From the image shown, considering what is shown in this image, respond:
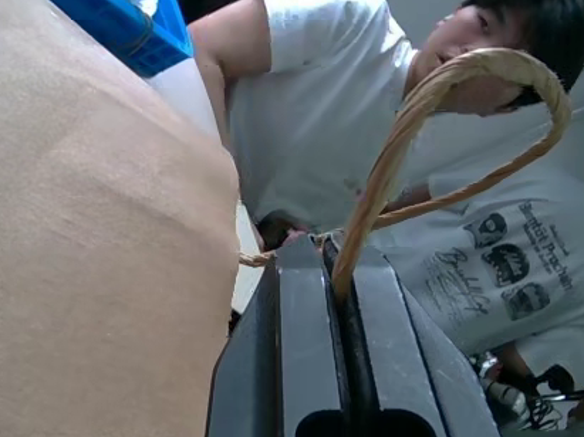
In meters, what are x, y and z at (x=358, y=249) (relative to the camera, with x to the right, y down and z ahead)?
(0.009, 0.004, 0.079)

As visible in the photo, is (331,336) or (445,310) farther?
(445,310)

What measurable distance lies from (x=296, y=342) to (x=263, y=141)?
2.808ft

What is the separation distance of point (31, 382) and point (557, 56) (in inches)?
34.23

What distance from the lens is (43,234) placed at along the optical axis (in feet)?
0.54

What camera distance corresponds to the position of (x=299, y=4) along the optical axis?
844 mm

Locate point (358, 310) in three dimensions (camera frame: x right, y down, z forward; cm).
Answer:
(0.9, 1.2, 7.3)

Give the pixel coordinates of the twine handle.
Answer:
[446,97]

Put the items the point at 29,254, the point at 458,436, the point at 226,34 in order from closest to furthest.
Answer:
the point at 458,436
the point at 29,254
the point at 226,34

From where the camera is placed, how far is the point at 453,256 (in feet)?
3.32

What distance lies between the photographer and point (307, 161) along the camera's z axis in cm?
93.1

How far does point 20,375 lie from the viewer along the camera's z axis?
14.0 centimetres

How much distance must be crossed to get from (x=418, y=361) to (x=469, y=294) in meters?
0.99

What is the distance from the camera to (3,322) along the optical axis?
143 mm

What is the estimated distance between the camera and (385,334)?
7.0 cm

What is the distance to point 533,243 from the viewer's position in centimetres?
100.5

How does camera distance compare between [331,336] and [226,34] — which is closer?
[331,336]

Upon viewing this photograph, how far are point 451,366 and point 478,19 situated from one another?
879 mm
